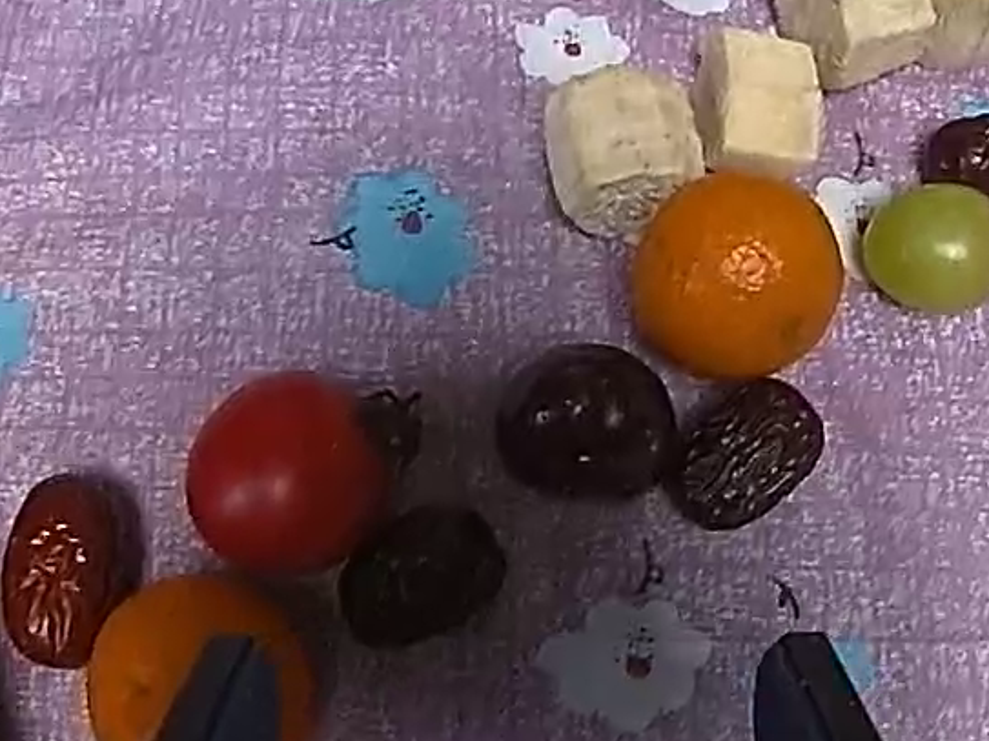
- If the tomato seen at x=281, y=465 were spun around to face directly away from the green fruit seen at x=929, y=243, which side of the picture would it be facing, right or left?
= left
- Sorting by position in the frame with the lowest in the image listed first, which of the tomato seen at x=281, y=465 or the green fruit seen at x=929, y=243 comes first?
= the tomato
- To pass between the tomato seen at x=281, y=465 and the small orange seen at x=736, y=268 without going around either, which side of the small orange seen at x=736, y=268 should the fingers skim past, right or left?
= left
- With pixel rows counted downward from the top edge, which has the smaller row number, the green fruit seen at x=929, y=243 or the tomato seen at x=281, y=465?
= the green fruit
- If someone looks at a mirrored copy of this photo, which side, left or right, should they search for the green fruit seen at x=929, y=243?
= left
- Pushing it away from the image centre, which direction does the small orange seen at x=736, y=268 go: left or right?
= right
